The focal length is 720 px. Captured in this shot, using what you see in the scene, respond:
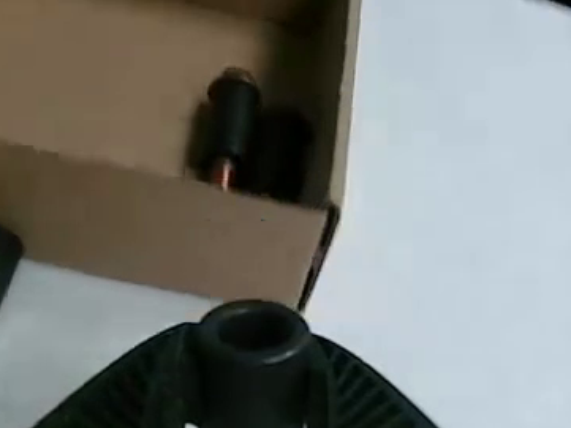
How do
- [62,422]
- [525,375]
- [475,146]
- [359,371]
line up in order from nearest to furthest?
[62,422] → [359,371] → [525,375] → [475,146]

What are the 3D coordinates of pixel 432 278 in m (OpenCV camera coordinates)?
(0.051, 0.023, 0.250)

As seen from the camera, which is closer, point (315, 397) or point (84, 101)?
point (315, 397)

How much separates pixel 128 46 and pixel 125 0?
0.095 feet

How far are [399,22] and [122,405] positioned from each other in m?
0.275

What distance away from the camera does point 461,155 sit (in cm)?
29.1

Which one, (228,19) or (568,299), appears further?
(228,19)

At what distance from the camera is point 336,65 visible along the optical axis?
242 millimetres

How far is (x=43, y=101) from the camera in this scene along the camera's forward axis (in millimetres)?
262

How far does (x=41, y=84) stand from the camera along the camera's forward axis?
0.267 m

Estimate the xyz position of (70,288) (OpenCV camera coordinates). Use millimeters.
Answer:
(-66, 23, 217)

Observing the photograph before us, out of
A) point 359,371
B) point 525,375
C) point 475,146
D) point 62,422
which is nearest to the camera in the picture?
point 62,422

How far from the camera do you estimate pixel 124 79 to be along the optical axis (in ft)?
0.912

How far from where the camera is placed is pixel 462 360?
231 mm

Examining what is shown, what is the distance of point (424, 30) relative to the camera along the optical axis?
0.339 meters

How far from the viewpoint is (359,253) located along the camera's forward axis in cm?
25.0

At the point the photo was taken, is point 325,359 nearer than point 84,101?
Yes

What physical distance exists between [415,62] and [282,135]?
0.100 m

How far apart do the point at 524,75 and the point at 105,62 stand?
18.6 centimetres

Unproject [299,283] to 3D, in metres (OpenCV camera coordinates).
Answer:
(0.004, 0.021, 0.211)

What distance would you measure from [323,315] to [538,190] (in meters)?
0.112

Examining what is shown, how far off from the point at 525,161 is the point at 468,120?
29 millimetres

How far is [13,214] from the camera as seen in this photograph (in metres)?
0.202
